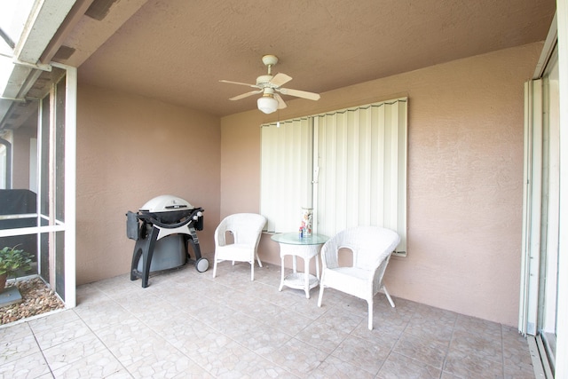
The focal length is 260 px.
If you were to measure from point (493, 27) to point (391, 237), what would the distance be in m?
2.03

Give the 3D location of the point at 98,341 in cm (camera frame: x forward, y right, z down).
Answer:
(221, -157, 128)

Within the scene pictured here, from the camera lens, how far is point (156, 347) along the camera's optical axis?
2.13 metres

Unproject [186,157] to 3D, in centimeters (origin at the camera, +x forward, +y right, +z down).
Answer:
(453, -168, -55)

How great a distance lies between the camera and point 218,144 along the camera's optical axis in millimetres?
5047

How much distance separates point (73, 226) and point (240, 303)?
6.41 feet

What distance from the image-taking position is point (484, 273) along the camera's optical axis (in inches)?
103

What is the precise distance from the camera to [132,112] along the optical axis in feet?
12.6

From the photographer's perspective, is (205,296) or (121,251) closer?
(205,296)

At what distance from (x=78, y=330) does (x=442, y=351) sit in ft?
10.3

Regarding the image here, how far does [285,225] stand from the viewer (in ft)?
13.2

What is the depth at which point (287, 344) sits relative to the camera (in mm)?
2188

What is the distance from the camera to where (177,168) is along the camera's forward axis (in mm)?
4406

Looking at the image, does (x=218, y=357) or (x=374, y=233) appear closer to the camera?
(x=218, y=357)

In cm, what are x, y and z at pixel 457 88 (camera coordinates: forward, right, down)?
(273, 181, -105)

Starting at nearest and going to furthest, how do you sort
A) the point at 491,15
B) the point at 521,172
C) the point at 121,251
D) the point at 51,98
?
the point at 491,15 → the point at 521,172 → the point at 51,98 → the point at 121,251

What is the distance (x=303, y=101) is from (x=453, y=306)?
10.4ft

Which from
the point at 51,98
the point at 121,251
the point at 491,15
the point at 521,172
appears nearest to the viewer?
the point at 491,15

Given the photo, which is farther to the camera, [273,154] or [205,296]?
[273,154]

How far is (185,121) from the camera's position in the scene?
448cm

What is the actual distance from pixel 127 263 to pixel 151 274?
42cm

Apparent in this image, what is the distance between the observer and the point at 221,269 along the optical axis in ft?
13.3

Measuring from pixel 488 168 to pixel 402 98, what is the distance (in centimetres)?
114
